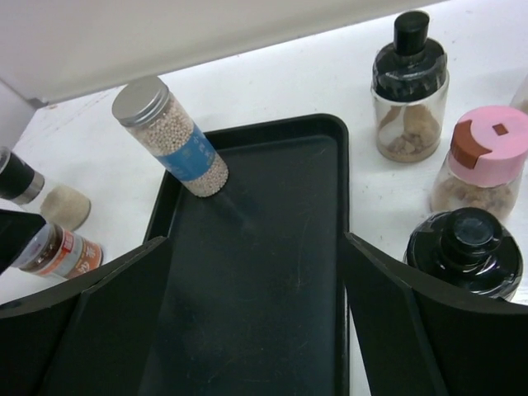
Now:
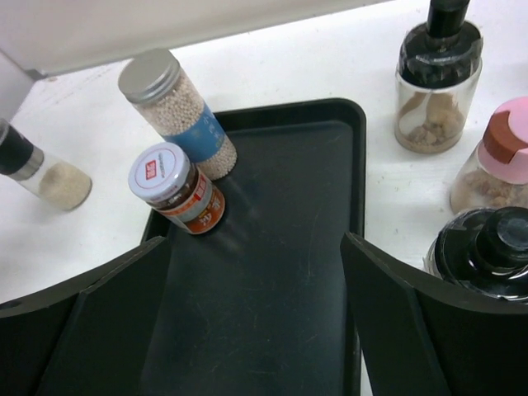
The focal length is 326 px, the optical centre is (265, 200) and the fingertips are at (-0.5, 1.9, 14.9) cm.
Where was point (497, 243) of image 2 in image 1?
[454, 242]
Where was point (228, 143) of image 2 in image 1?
[219, 161]
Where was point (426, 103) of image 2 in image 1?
[403, 115]
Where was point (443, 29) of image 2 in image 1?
[408, 47]
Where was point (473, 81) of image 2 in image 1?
[442, 93]
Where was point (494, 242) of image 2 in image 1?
[452, 240]
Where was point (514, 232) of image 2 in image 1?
[468, 230]
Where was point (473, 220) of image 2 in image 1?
[439, 222]
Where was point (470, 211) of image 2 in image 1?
[437, 214]
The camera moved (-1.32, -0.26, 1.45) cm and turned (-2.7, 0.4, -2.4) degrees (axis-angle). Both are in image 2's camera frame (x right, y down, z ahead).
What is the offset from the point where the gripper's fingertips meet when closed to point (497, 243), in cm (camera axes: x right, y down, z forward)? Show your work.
Match in image 1: (454, 242)
Lens distortion: small
Without the rotation = (454, 242) rotated by (2.7, -0.4, 2.4) degrees = (448, 234)
Parallax in x = 448 − 497 = -49 px
Pixels from centre = 448 − 265 = 183 px
Depth = (focal length × move right − pixels from centre × move ahead) / parallax = (326 × (-1.32) − 183 × 1.45) / (-49) = (-430.32 − 265.35) / (-49) = -695.67 / (-49) = 14.2 cm
Right of the camera ≈ 10.3 cm
Down from the camera ≈ 1.9 cm
From the fingertips = (right, down, depth) − fingertips = (10.3, 1.9, 14.2) − (-0.5, 1.9, 14.9) = (10.8, 0.0, -0.7) cm
Between the fingers? no
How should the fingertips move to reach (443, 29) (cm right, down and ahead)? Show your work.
Match in image 1: (408, 47)
Lens distortion: small
Without the rotation = (408, 47) rotated by (2.7, -0.4, 2.4) degrees = (415, 35)
Parallax in x = 415 − 443 = -28 px
Pixels from centre = 415 − 265 = 150 px
Depth = (focal length × move right − pixels from centre × move ahead) / parallax = (326 × (-1.32) − 150 × 1.45) / (-28) = (-430.32 − 217.5) / (-28) = -647.82 / (-28) = 23.1 cm
Right of the camera ≈ 12.8 cm
Down from the camera ≈ -12.4 cm
From the fingertips = (right, down, depth) − fingertips = (12.8, -12.4, 23.1) − (-0.5, 1.9, 14.9) = (13.3, -14.3, 8.2) cm
Between the fingers? no
